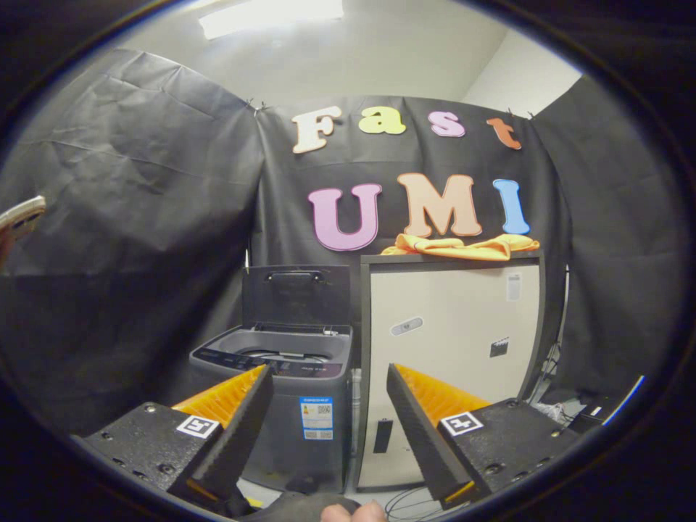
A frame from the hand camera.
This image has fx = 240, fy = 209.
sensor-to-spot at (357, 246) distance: 921 mm
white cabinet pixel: (446, 341)
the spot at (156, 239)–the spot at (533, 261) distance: 882 mm
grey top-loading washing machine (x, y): (301, 391)
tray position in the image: Tray not found
